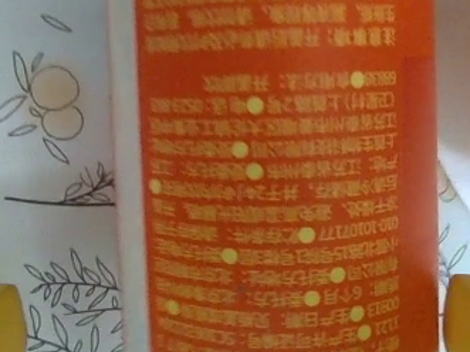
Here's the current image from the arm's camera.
Sideways, where's the orange-label bottle @ <271, 118> compared to the fingertips? Use mm. Answer in JSON. Count right as positive.

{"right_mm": 5}

by how far is the orange-label bottle @ <271, 118> above or below the gripper axis in the wrist cam image
Use mm. Answer in JSON. Use signs: + is down.

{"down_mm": -37}

depth from camera for the orange-label bottle @ <271, 118>
Use mm. Answer in JSON.

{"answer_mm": 75}

